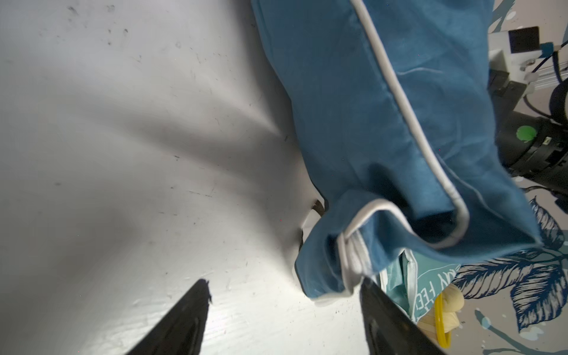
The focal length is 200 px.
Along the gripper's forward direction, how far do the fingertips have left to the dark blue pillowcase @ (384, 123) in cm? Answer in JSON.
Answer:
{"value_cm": 2.3}
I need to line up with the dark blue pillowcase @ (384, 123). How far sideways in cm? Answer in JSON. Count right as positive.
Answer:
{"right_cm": 4.3}
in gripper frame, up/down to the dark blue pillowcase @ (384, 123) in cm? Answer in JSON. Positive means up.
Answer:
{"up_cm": 6.8}
